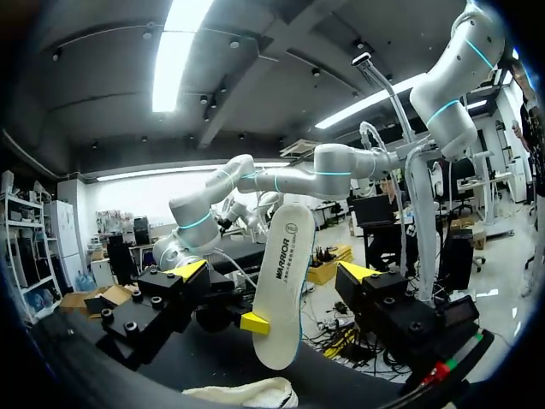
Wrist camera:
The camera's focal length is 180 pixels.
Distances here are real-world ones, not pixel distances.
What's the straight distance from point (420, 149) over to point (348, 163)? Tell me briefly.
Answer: About 36 centimeters apart.
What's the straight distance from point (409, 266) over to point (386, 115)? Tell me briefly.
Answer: About 414 centimeters apart.
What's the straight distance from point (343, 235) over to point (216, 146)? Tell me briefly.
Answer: About 412 centimeters apart.
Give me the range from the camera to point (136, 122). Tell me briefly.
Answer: 277 centimeters from the camera.
